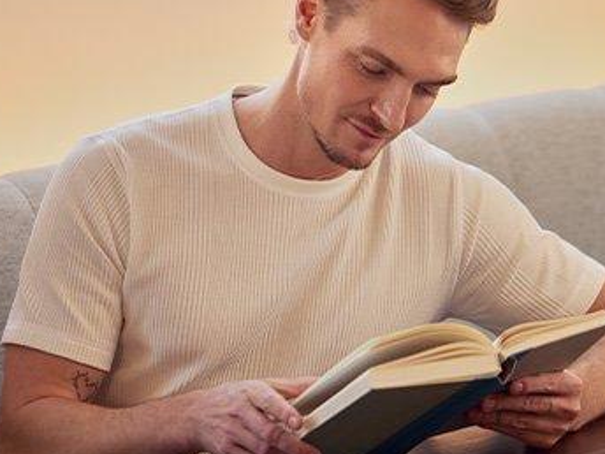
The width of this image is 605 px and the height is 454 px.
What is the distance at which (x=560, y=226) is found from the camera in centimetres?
328

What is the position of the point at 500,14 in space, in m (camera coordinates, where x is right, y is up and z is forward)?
(0.43, 0.46, 3.88)

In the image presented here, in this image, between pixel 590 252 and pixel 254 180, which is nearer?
pixel 254 180

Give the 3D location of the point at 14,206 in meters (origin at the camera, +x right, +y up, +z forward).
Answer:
(-0.41, 0.03, 2.56)

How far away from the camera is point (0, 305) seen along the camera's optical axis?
2.46m

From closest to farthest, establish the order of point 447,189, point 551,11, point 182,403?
1. point 182,403
2. point 447,189
3. point 551,11

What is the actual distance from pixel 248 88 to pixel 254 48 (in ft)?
3.66

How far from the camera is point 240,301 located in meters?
2.14

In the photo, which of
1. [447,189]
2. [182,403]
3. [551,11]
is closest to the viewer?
[182,403]

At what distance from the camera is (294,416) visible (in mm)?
1774

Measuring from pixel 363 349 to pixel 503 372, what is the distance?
0.75ft

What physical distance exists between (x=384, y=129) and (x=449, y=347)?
1.36 ft

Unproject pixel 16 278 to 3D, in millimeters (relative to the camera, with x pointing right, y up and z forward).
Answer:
(-395, -72, 2498)

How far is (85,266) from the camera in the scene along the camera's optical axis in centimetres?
207

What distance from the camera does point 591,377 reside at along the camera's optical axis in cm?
218

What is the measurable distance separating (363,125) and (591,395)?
0.42 m

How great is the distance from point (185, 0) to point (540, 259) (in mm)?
1145

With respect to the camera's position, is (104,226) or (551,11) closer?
(104,226)

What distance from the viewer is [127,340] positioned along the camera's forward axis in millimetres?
2127

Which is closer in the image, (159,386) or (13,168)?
(159,386)

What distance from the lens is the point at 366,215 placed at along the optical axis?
224 centimetres

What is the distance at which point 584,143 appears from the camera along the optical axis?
3393 mm

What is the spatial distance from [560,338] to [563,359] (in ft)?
0.40
